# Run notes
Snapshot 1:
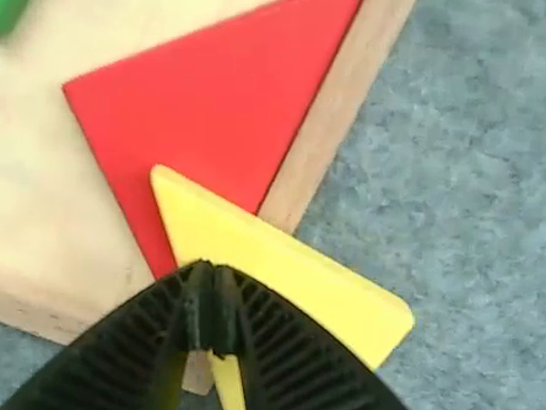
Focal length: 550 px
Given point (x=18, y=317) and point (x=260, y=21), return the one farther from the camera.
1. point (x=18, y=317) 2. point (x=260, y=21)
1
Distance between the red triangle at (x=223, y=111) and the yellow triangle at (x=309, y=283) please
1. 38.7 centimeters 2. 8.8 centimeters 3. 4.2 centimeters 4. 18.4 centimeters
3
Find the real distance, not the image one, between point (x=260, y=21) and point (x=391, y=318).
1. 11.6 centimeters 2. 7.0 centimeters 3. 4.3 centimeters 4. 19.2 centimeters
2
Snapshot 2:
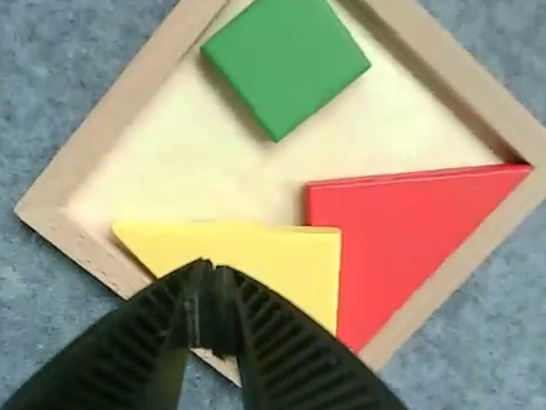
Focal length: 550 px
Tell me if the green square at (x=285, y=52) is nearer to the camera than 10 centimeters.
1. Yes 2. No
2
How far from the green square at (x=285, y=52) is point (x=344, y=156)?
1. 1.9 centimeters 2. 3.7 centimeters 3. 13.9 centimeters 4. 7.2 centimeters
2
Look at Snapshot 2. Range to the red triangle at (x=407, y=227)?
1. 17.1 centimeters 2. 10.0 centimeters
1
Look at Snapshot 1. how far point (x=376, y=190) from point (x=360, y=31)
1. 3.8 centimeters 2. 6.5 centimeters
1
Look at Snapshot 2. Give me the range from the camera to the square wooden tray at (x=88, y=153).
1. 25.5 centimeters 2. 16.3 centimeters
2
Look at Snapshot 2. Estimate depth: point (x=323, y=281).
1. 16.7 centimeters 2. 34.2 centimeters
1
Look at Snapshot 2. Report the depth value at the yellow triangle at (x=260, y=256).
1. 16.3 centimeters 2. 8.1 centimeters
1
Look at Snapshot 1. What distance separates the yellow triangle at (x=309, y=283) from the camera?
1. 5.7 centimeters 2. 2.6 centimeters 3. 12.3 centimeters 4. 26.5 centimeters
3
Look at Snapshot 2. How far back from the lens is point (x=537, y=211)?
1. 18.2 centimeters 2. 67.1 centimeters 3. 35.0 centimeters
1
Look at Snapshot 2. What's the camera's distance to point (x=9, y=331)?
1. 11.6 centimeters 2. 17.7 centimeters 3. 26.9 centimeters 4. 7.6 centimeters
2
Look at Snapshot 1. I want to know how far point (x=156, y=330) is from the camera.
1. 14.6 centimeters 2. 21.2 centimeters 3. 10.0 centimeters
3
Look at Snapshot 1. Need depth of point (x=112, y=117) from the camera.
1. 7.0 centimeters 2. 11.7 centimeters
2
